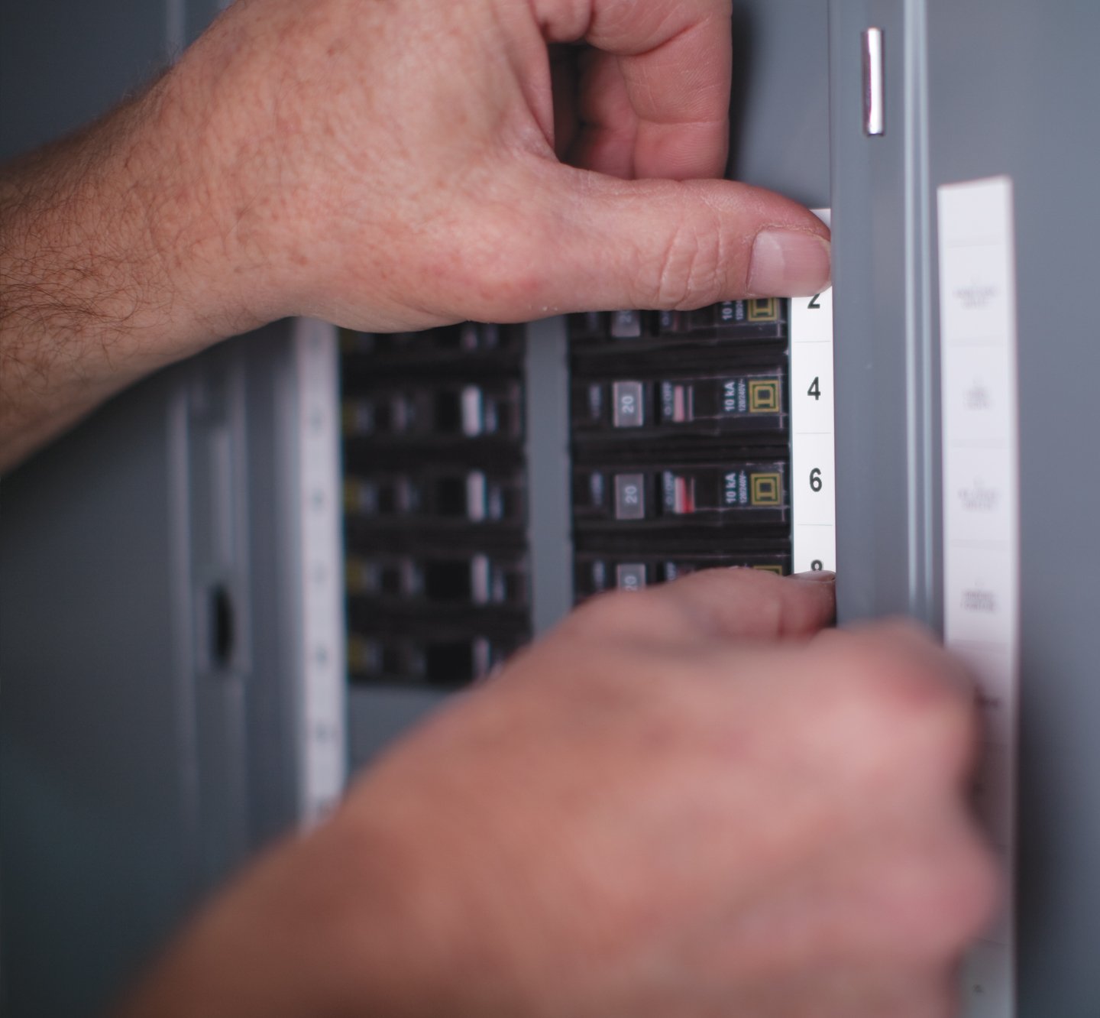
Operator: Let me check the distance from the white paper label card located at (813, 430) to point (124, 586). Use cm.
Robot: 19.3 cm
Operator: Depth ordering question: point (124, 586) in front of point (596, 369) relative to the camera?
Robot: no
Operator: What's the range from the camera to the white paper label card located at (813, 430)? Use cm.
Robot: 30.4 cm
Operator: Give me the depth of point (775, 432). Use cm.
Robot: 30.9 cm
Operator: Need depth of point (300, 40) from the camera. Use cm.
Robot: 31.5 cm
